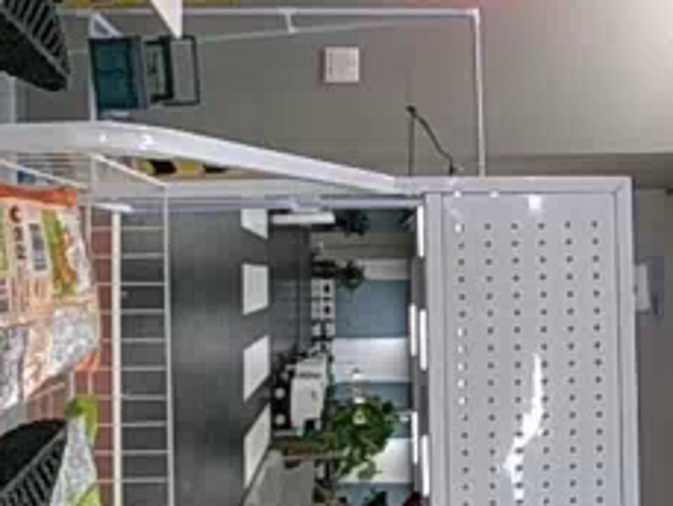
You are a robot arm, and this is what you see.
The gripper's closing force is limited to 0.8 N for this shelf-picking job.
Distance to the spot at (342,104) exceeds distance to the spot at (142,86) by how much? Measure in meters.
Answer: 0.47 m
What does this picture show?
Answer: A sideways view of a white metal display rack with a perforated panel, wire shelving and packaged bags, with a room with a dark floor and green plants behind it.
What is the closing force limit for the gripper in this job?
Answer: 0.8 N
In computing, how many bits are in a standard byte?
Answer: Eight bits
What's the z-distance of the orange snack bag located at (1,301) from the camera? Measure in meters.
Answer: 0.39 m
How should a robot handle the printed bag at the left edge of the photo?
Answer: Grip gently to avoid crushing it
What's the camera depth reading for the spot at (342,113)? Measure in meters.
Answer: 2.24 m
